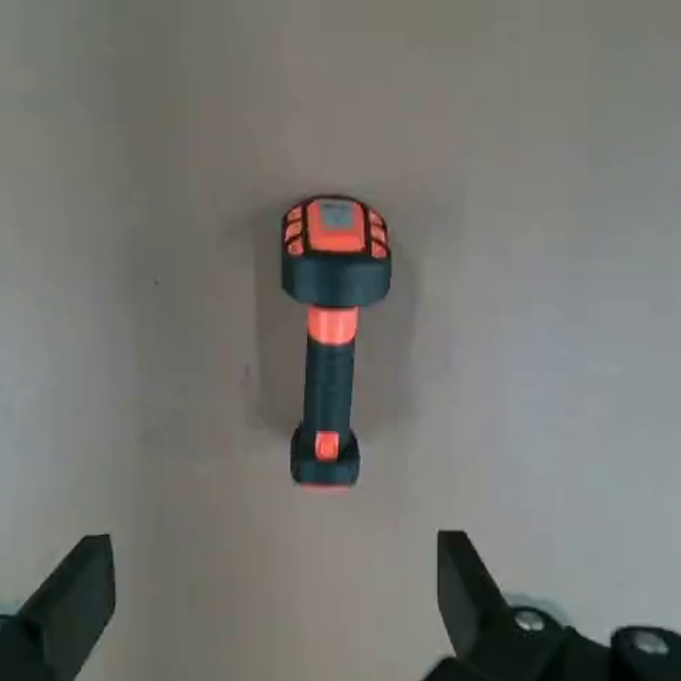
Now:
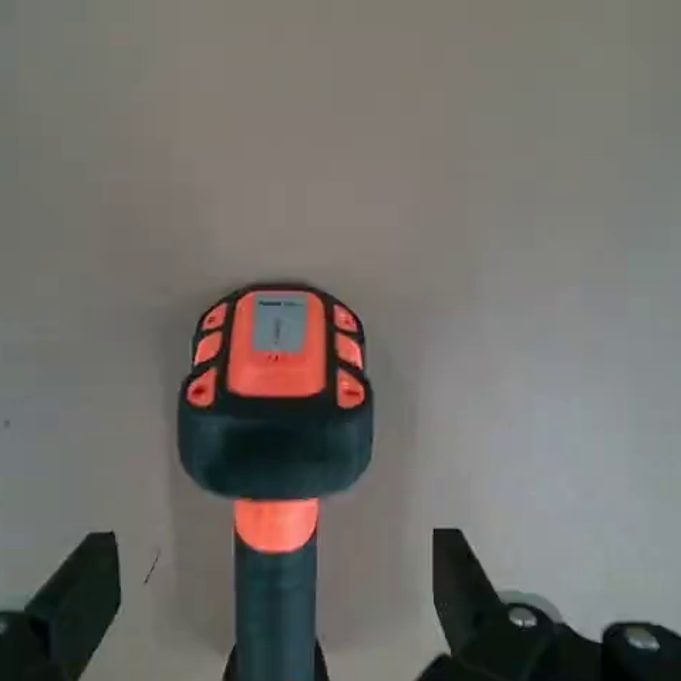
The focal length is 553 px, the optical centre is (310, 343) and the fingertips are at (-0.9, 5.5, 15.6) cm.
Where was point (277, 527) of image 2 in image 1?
[333, 326]
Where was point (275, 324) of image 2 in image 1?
[334, 216]
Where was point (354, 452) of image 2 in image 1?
[380, 282]
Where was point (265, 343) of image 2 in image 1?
[329, 225]
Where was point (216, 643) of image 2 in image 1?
[284, 428]
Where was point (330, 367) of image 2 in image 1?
[367, 238]
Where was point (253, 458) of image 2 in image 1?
[323, 283]
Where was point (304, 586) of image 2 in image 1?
[347, 369]
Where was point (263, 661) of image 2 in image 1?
[322, 412]
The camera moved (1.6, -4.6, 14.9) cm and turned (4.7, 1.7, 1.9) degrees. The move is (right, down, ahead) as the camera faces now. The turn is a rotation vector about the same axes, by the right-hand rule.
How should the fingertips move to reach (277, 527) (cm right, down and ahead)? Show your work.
Match in image 1: (333, 326)
Lens distortion: small
With the camera's turn undone = (333, 326) rotated by (-4.7, -1.7, -1.9) degrees = (317, 371)
Disparity in y = 371 - 527 = -156 px
Pixels from centre = 371 - 343 = 28 px
Depth = (focal length * move down - pixels from centre * move ahead) / disparity = (553 * (-4.6) - 28 * 14.9) / (-156) = (-2543.8 - 417.2) / (-156) = -2961 / (-156) = 19.0 cm
Right of the camera = (x - centre x) * depth / focal length = (277 - 310) * 19.0 / 553 = -1.1 cm
Down from the camera = (y - centre y) * depth / focal length = (527 - 343) * 19.0 / 553 = 6.3 cm
From the fingertips = (right, down, depth) - fingertips = (-1.1, 6.3, 19.0) - (-0.9, 5.5, 15.6) = (-0.2, 0.8, 3.4) cm
Between the fingers? no
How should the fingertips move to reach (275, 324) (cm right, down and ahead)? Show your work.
Match in image 1: (334, 216)
Lens distortion: small
With the camera's turn undone = (334, 216) rotated by (-4.7, -1.7, -1.9) degrees = (314, 263)
Disparity in y = 263 - 324 = -61 px
Pixels from centre = 263 - 343 = -80 px
Depth = (focal length * move down - pixels from centre * move ahead) / disparity = (553 * (-4.6) - (-80) * 14.9) / (-61) = (-2543.8 - (-1192)) / (-61) = -1351.8 / (-61) = 22.2 cm
Right of the camera = (x - centre x) * depth / focal length = (275 - 310) * 22.2 / 553 = -1.4 cm
Down from the camera = (y - centre y) * depth / focal length = (324 - 343) * 22.2 / 553 = -0.8 cm
From the fingertips = (right, down, depth) - fingertips = (-1.4, -0.8, 22.2) - (-0.9, 5.5, 15.6) = (-0.5, -6.3, 6.6) cm
Between the fingers? no
